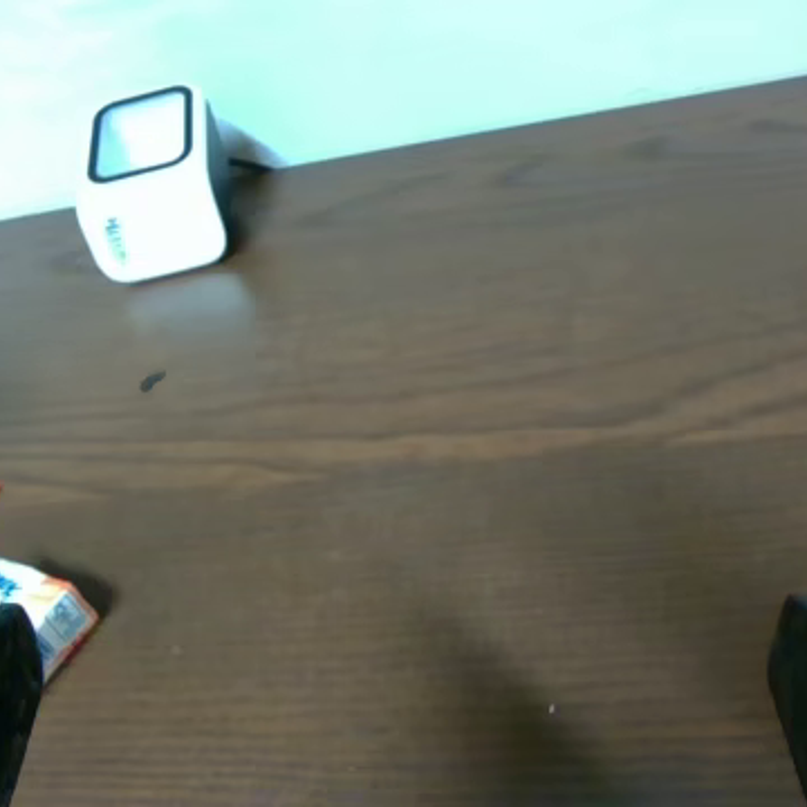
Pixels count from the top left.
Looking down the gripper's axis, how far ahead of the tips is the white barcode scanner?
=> about 38.4 centimeters
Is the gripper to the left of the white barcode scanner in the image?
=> no
